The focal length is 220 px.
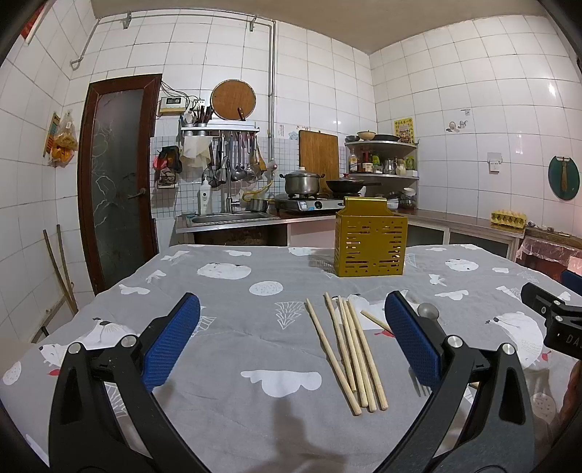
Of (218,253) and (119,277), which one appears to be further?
(119,277)

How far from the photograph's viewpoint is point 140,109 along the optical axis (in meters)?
1.214

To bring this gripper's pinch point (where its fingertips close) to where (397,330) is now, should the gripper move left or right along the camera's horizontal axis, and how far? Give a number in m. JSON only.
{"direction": "right", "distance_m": 0.051}

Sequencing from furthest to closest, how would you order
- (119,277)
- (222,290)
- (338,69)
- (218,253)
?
(338,69) > (119,277) > (218,253) > (222,290)

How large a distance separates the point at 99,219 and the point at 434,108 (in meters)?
3.051

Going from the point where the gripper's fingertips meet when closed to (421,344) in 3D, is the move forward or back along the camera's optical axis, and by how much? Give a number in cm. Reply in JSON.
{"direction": "back", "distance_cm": 6.3}

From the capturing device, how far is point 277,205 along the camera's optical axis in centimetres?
165.4

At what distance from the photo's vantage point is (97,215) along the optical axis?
120.2cm

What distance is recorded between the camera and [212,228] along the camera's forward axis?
3.537ft

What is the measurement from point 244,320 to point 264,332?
4.1cm

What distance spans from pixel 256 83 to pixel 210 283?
179.4 centimetres

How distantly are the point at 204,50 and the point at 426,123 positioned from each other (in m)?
2.150

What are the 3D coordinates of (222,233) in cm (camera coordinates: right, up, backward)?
(-37.5, -0.6, -119.7)

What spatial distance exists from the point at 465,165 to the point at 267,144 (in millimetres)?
1753

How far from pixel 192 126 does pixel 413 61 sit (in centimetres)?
230.4

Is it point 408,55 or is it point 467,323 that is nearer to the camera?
point 467,323

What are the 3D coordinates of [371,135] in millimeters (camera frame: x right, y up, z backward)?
(763, 911, -1906)

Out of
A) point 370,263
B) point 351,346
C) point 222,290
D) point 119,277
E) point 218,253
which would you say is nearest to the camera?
point 351,346

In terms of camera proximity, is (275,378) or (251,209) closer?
(275,378)

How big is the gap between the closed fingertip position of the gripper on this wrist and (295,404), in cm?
12.3

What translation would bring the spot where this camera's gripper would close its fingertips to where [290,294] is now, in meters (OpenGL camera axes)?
(-0.001, -0.075, -0.252)

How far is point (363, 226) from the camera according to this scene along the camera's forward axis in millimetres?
444

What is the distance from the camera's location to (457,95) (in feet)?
4.430

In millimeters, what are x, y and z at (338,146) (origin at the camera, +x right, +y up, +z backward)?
(460, 832, -2052)

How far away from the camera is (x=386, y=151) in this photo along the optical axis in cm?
205.7

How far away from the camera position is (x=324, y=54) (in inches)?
72.06

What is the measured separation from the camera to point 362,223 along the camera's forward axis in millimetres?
443
